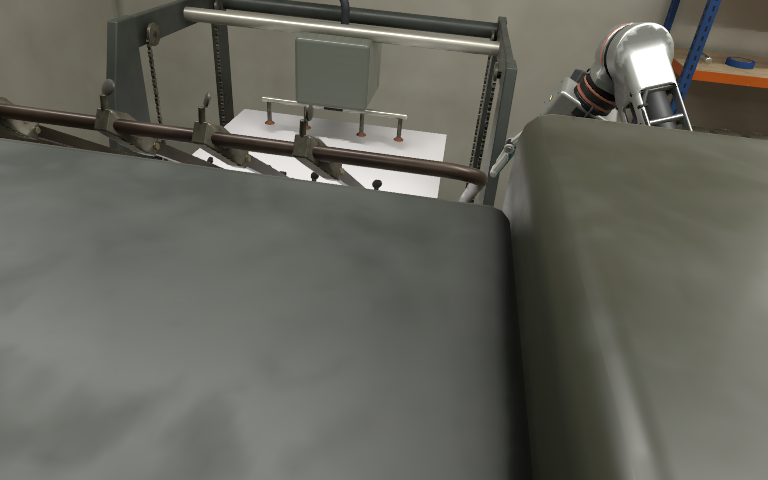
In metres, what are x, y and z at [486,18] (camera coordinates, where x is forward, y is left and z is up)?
(2.711, -0.508, 1.098)

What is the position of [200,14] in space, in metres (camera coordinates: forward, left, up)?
(1.619, 0.543, 0.667)

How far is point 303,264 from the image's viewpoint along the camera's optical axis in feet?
0.550

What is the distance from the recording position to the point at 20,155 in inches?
8.47

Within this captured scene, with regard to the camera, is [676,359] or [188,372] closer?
[676,359]

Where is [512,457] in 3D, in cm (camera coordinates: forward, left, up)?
(11.6, -2.7, -4.6)

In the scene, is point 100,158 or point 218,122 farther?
point 218,122

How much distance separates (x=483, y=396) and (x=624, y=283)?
0.134ft

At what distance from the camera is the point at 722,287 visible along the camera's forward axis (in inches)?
4.76

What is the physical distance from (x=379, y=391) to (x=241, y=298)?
1.95 inches

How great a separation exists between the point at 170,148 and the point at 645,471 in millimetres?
684

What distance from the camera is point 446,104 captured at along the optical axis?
9.725ft

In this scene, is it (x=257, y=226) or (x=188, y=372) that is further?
(x=257, y=226)

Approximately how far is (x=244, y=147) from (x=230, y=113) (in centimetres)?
161.1

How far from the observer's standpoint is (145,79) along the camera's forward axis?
315.1 centimetres

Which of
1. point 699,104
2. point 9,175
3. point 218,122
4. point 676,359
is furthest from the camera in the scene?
point 218,122

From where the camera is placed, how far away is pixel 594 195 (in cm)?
15.5

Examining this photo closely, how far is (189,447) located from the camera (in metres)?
0.111

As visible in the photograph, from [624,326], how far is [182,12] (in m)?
1.787

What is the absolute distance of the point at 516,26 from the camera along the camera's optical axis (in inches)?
106.66

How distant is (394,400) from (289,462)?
0.090 ft

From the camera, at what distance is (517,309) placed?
0.164 metres

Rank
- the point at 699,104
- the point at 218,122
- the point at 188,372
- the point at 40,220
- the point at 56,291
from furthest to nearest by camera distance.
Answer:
the point at 218,122
the point at 699,104
the point at 40,220
the point at 56,291
the point at 188,372
